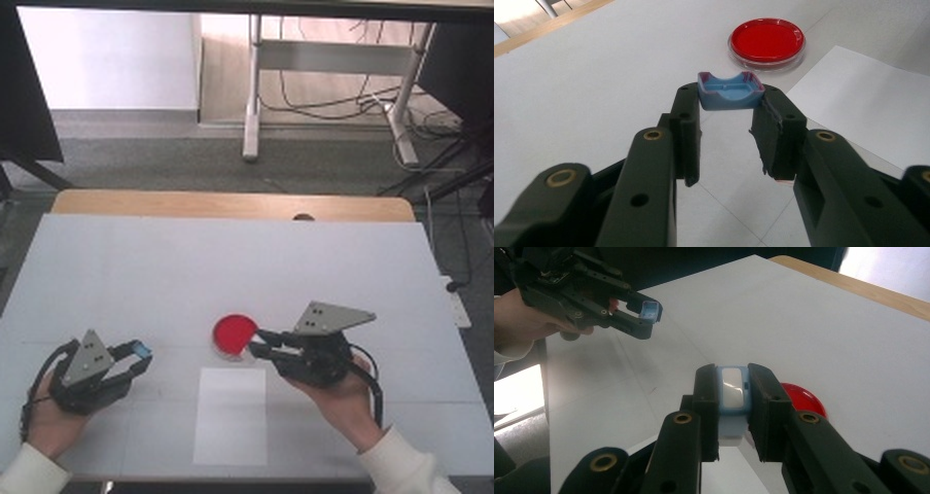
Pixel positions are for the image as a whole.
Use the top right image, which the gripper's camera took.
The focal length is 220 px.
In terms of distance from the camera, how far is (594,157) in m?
0.183

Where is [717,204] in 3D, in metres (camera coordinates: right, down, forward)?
(0.004, 0.054, 0.150)

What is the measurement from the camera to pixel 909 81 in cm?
19.8

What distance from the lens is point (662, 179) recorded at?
60 mm

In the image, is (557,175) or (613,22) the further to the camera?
(613,22)

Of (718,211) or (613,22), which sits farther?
(613,22)

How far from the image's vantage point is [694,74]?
0.233m

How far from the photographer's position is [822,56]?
0.755 feet

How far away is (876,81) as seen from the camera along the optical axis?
0.662 feet

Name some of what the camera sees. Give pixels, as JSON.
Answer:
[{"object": "small blue cap", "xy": [730, 91]}]

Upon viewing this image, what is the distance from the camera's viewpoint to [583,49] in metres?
0.287

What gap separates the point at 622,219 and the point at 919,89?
0.818ft

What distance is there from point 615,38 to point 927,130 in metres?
0.338

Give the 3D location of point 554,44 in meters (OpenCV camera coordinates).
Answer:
(-0.215, -0.107, 0.301)

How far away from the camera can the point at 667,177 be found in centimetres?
6.1

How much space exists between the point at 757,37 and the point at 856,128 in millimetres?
133

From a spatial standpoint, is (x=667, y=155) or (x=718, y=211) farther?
(x=718, y=211)
